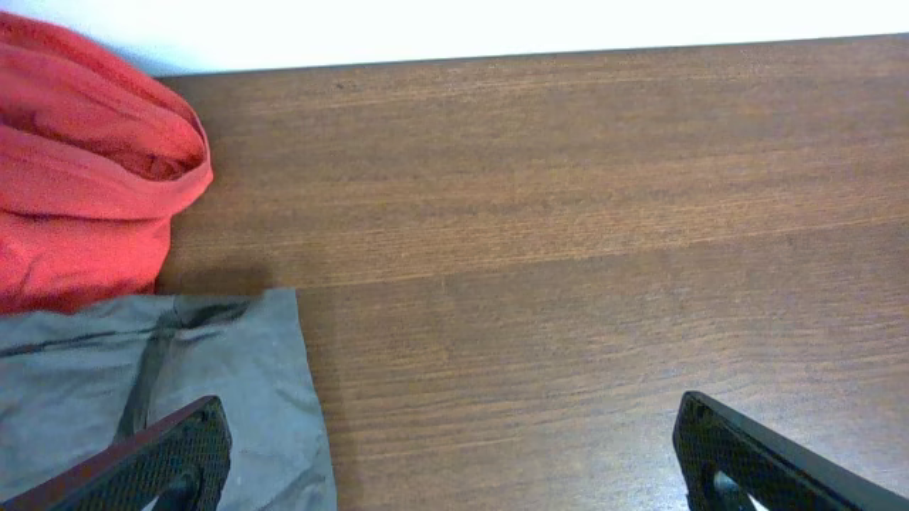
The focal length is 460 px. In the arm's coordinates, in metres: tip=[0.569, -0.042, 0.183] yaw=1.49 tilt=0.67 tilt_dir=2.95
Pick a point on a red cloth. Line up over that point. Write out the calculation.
Red cloth: at (105, 168)
Going straight down, the gripper lands at: (424, 376)
Error right in the picture ≈ -0.177 m
Error up in the picture ≈ 0.110 m
Picture right, in the arm's axes = (cos(yaw), sin(yaw)) = (cos(1.49), sin(1.49)) = (0.081, 0.997)
Picture up, in the arm's axes = (-sin(yaw), cos(yaw)) = (-0.997, 0.081)
Move = error right × picture right + error up × picture up = -0.177 × (0.081, 0.997) + 0.110 × (-0.997, 0.081) = (-0.124, -0.168) m
New position = tip + move = (0.569, -0.042) + (-0.124, -0.168) = (0.445, -0.210) m
Distance to move = √((-0.124)² + (-0.168)²) = 0.209 m
Lined up before moving (within 0.02 m)? 0.209 ≥ 0.02, so no
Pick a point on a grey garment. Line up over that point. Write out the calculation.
Grey garment: at (219, 345)
Going straight down, the gripper lands at: (424, 376)
Error right in the picture ≈ -0.105 m
Error up in the picture ≈ 0.016 m
Picture right, in the arm's axes = (cos(yaw), sin(yaw)) = (cos(1.49), sin(1.49)) = (0.081, 0.997)
Picture up, in the arm's axes = (-sin(yaw), cos(yaw)) = (-0.997, 0.081)
Move = error right × picture right + error up × picture up = -0.105 × (0.081, 0.997) + 0.016 × (-0.997, 0.081) = (-0.024, -0.103) m
New position = tip + move = (0.569, -0.042) + (-0.024, -0.103) = (0.545, -0.145) m
Distance to move = √((-0.024)² + (-0.103)²) = 0.106 m
Lined up before moving (within 0.02 m)? 0.106 ≥ 0.02, so no
